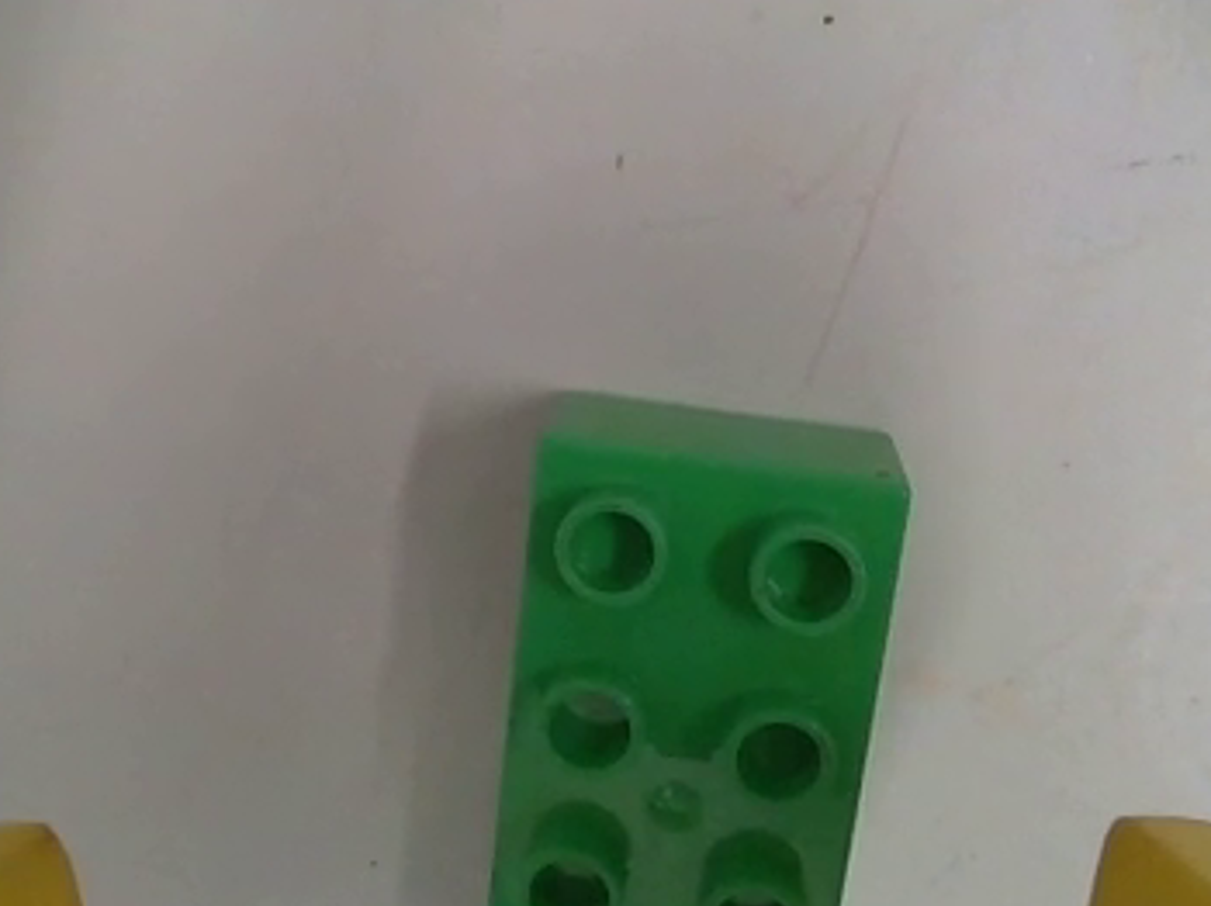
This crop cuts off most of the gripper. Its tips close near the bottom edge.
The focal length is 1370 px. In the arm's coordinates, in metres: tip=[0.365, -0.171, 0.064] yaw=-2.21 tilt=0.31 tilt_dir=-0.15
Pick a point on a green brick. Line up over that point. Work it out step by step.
Green brick: at (714, 555)
Going straight down, the gripper lands at: (625, 736)
Offset right in the image: about 0.008 m
Offset up in the image: about 0.016 m
Image right, in the arm's axes = (cos(yaw), sin(yaw)) = (cos(-2.21), sin(-2.21)) = (-0.597, -0.803)
Image up, in the arm's axes = (-sin(yaw), cos(yaw)) = (0.803, -0.597)
Move = offset right * image right + offset up * image up = 0.008 * (-0.597, -0.803) + 0.016 * (0.803, -0.597) = (0.008, -0.016) m
Goal = tip + move = (0.365, -0.171) + (0.008, -0.016) = (0.373, -0.187) m
Length of the move = sqrt(0.008^2 + (-0.016)^2) = 0.018 m
Lined up before moving (within 0.02 m)? 0.018 < 0.02, so yes
